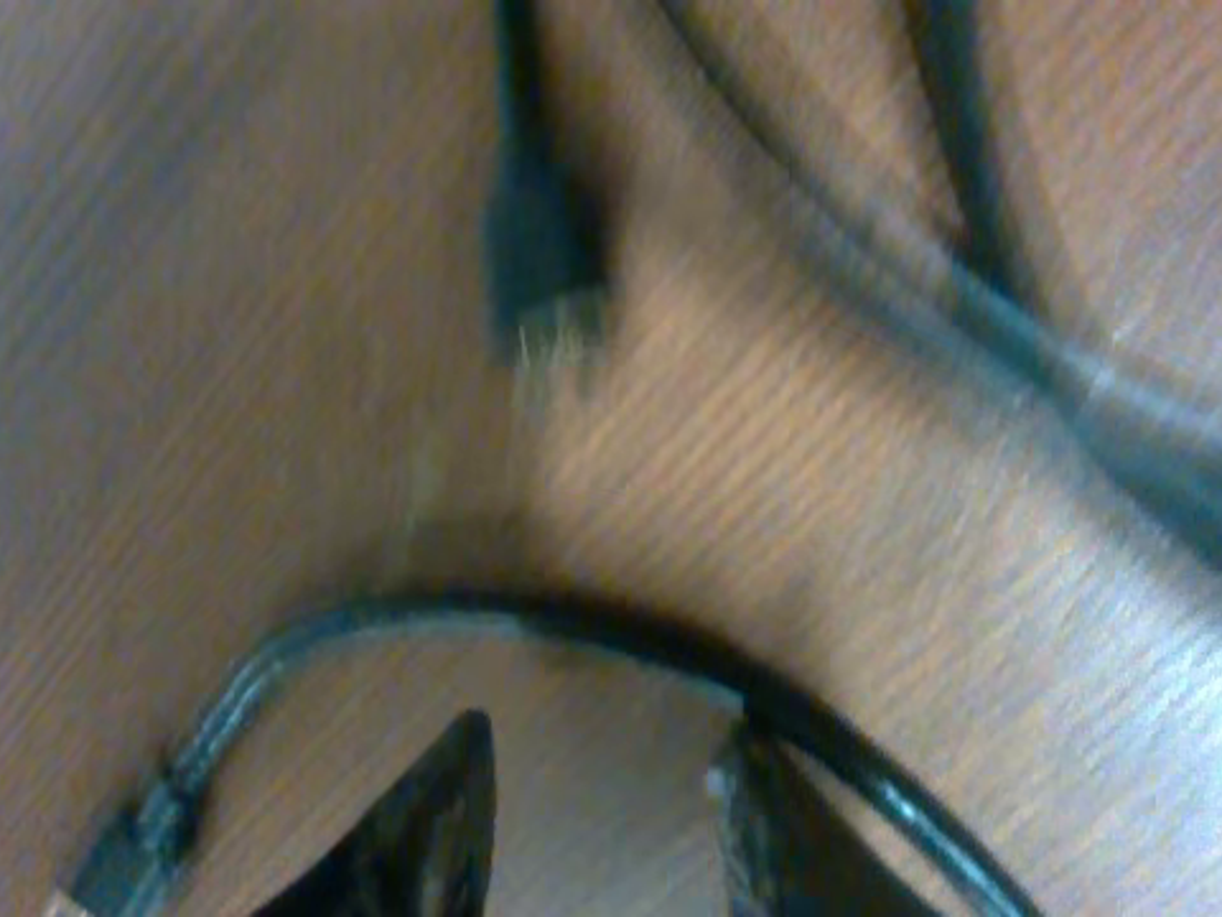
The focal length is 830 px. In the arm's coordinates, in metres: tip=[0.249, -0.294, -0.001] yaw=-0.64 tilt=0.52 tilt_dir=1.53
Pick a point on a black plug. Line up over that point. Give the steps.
Black plug: at (543, 250)
Going straight down, the gripper lands at: (644, 729)
Error right in the picture ≈ -0.014 m
Error up in the picture ≈ 0.061 m
Picture right, in the arm's axes = (cos(yaw), sin(yaw)) = (cos(-0.64), sin(-0.64)) = (0.802, -0.597)
Picture up, in the arm's axes = (-sin(yaw), cos(yaw)) = (0.597, 0.802)
Move = error right × picture right + error up × picture up = -0.014 × (0.802, -0.597) + 0.061 × (0.597, 0.802) = (0.025, 0.057) m
Goal = tip + move = (0.249, -0.294) + (0.025, 0.057) = (0.274, -0.237) m
Length of the move = √(0.025² + 0.057²) = 0.062 m
Lined up to begin with (within 0.02 m)? 0.062 ≥ 0.02, so no
